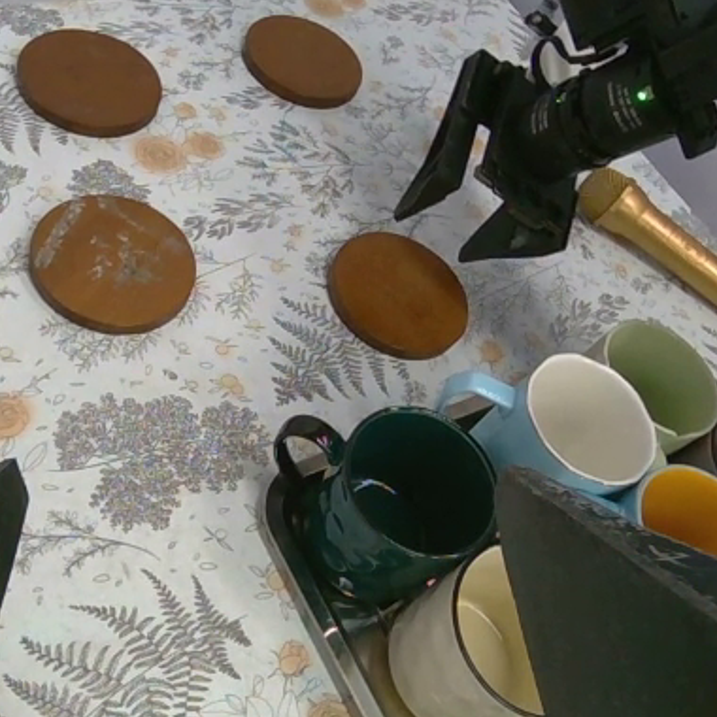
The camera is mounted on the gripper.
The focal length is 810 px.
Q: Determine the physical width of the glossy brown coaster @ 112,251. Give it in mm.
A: 108 mm
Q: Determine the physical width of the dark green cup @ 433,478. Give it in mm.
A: 106 mm
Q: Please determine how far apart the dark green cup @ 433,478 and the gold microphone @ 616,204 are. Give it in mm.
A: 371 mm
